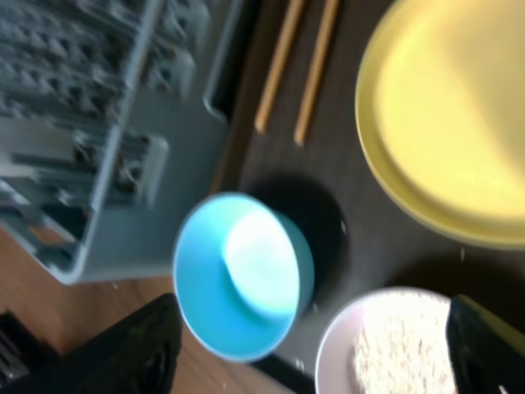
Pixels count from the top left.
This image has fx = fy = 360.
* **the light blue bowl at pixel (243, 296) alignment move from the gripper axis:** left: 5.9 cm, then down: 13.8 cm
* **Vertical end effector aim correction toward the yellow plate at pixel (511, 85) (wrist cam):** up
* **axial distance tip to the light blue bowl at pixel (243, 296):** 17.4 cm
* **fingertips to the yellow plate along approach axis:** 15.8 cm
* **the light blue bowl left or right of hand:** left
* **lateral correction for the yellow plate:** right
